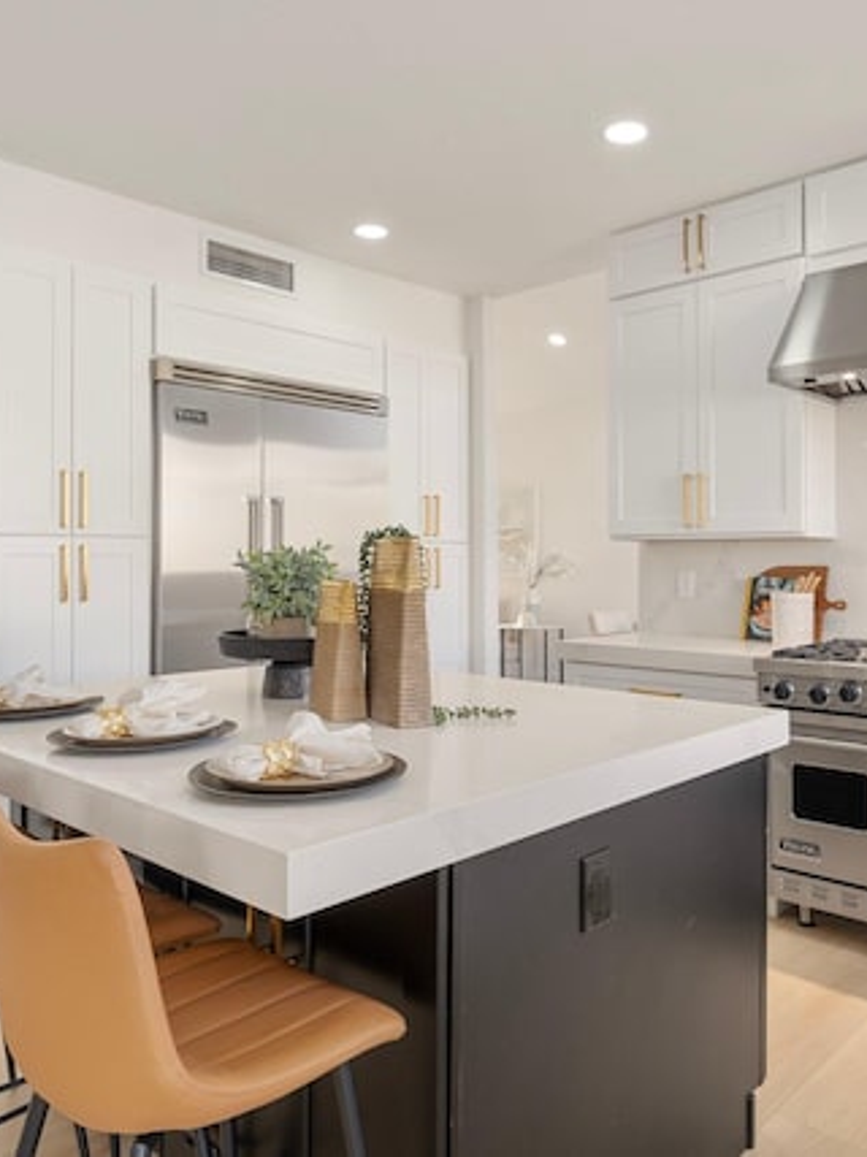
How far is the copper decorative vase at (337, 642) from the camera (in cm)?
187.2
